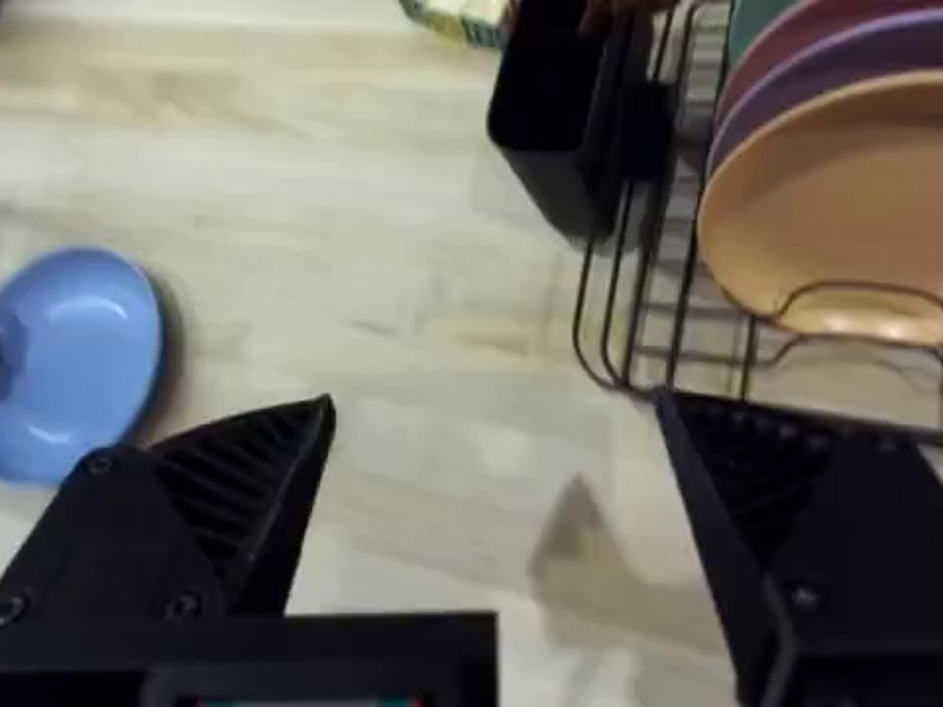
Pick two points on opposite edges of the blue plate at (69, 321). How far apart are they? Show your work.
Actual size ≈ 17.5 cm
Opposite edges: (16, 480), (101, 250)
Apparent size = sqrt((101 - 16)^2 + (480 - 250)^2) = 245 px
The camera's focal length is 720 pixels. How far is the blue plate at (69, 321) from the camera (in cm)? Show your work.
Depth = focal length * actual size / apparent size = 720 * 17.5 / 245 = 51.4 cm
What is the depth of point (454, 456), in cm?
44.5
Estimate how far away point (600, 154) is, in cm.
36.3
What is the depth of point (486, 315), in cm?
46.7
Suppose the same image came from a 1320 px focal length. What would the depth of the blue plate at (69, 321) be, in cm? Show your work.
Depth = focal length * actual size / apparent size = 1320 * 17.5 / 245 = 94.3 cm
